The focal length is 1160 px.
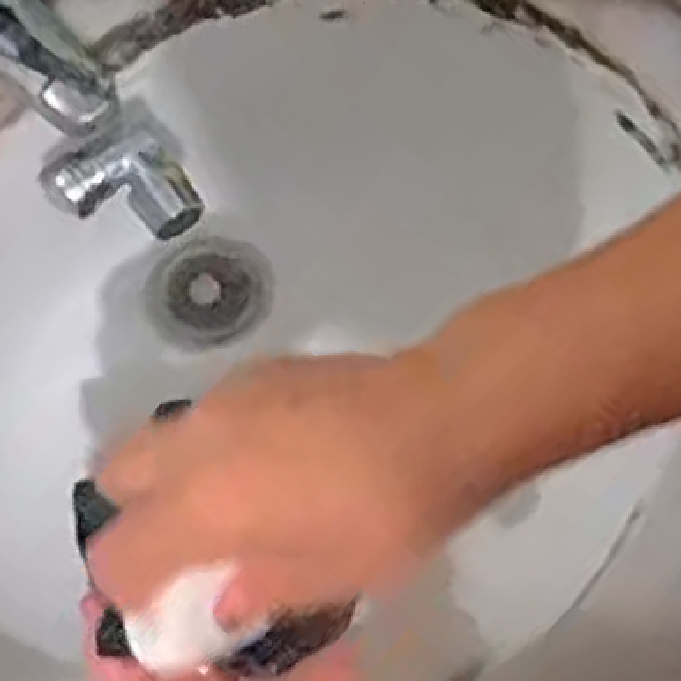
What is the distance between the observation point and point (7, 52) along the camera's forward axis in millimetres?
529

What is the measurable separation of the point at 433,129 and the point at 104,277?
206 millimetres

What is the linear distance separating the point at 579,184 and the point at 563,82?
0.057 metres

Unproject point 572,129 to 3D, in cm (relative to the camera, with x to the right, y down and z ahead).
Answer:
(12.0, -10.8, 63.1)

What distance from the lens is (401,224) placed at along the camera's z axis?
2.249 ft

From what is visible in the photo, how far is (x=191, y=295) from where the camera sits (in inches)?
27.54

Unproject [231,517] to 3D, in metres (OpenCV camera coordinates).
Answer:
(-0.032, 0.052, 0.334)

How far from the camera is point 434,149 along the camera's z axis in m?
0.661

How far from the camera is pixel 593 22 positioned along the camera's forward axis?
23.08 inches

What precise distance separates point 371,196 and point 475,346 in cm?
35.7

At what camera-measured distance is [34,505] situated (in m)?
0.640

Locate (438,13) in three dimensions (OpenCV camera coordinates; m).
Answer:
(0.049, -0.165, 0.617)

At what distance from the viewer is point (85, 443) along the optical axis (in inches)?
26.20

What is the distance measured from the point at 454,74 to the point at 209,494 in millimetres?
368

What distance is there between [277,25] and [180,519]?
374 millimetres

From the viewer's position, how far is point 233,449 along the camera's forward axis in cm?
33.2

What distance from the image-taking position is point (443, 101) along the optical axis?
644 mm
